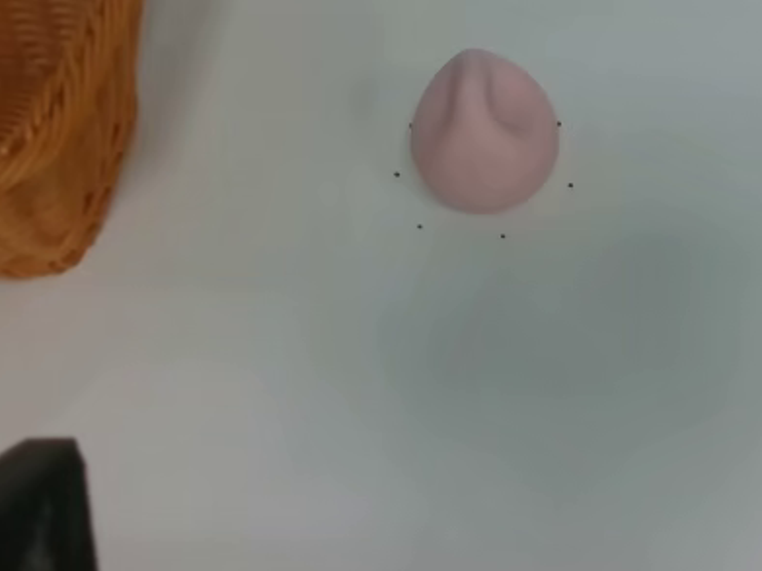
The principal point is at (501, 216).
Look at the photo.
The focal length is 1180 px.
[request] position of the peach wrt camera, x right, y down, z forward, units centimetres?
[reply] -0.8, -3.4, 47.6
